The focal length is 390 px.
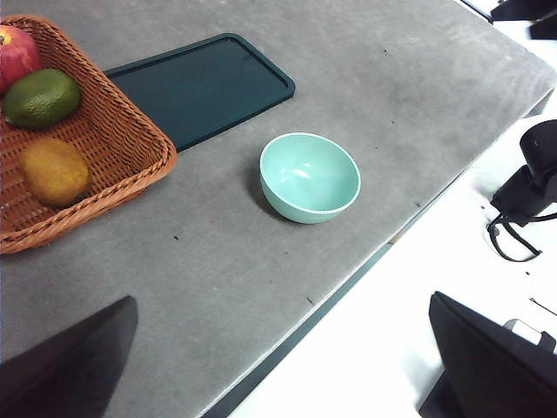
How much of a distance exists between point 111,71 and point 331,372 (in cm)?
46.5

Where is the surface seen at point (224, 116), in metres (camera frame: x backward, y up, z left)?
(-0.541, 0.128, 0.084)

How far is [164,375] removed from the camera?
343 millimetres

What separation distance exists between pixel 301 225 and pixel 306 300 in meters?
0.096

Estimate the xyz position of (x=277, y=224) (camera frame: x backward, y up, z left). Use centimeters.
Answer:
(-46.4, -1.7, 1.0)

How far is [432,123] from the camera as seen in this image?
0.650 m

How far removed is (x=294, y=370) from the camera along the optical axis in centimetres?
37.2

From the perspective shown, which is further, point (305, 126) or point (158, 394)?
point (305, 126)

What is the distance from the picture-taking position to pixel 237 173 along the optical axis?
1.620 ft

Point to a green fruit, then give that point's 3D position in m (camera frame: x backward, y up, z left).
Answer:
(42,97), at (-0.417, 0.117, 0.255)

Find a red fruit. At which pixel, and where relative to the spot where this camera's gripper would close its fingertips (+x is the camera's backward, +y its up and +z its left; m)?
[16, 54], offset (-0.296, 0.195, 0.287)

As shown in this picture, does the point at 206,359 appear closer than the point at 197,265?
Yes

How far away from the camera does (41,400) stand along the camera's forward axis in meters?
0.081

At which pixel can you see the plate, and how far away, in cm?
(201, 88), 56.2 cm

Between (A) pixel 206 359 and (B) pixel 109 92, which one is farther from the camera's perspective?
(B) pixel 109 92

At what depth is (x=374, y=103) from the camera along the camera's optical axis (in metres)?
0.645

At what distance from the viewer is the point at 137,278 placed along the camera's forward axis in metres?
0.387

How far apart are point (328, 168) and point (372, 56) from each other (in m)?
0.333

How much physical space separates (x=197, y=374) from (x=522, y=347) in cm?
31.6

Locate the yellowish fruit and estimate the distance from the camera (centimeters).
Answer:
(54, 170), 37.1 centimeters

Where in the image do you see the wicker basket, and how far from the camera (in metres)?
[130, 144], 0.434 metres

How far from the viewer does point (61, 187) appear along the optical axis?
0.372 metres
